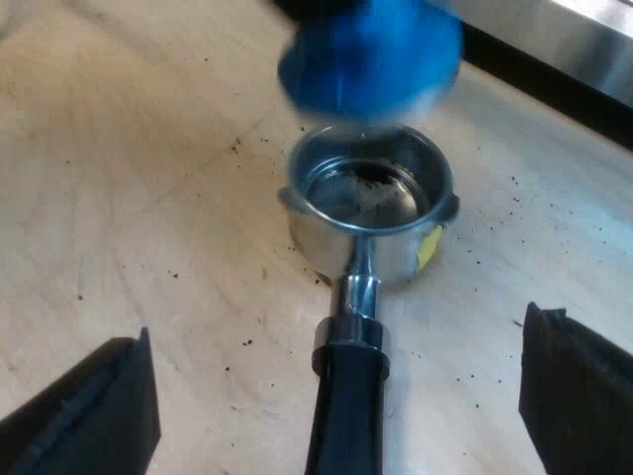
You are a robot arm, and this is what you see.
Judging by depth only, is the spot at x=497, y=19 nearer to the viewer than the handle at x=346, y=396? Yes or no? No.
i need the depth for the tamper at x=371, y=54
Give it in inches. 6 inches.
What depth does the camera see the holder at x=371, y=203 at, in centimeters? 25 centimeters.
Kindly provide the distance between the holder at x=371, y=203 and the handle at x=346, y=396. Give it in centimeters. 9 centimeters.
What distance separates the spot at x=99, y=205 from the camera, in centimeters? 26 centimeters.
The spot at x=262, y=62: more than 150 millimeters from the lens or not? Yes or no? Yes.
